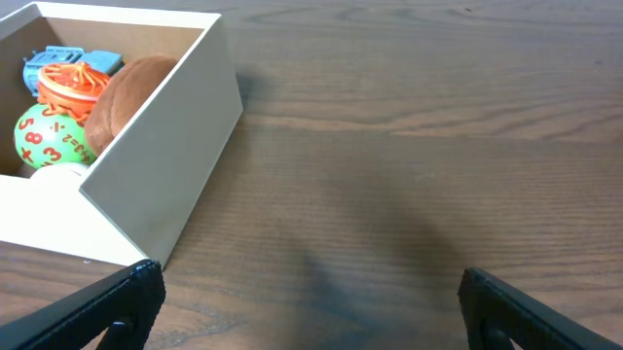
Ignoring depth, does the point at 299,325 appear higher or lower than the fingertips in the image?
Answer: Lower.
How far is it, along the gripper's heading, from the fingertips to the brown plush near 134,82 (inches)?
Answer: Around 6.2 inches.
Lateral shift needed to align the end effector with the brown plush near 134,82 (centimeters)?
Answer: Left by 12.5 centimeters.
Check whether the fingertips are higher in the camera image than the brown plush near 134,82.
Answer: No.
